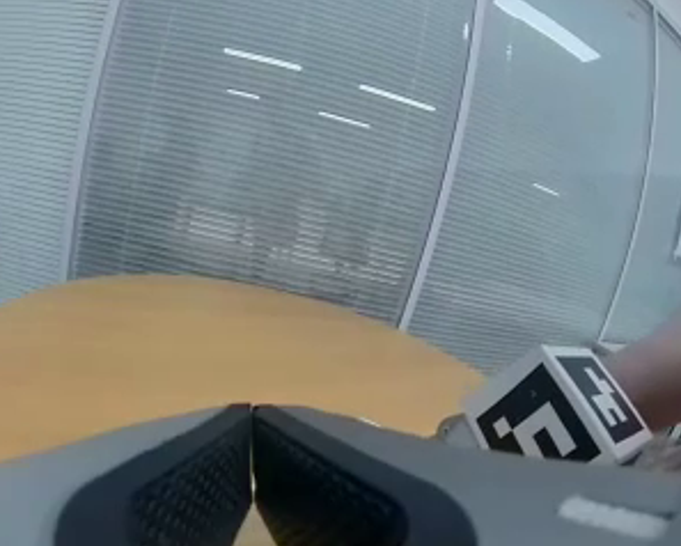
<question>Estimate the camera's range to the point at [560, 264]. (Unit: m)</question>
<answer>About 1.358 m</answer>
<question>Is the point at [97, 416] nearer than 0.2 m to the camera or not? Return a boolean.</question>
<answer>False</answer>
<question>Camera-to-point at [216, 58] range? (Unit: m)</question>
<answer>About 0.834 m</answer>
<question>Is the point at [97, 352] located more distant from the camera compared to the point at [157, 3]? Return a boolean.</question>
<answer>False</answer>
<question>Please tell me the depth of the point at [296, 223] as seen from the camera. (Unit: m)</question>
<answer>About 1.027 m</answer>
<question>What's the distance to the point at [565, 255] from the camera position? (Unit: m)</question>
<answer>About 1.355 m</answer>
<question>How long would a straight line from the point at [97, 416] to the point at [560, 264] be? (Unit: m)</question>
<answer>About 1.567 m</answer>
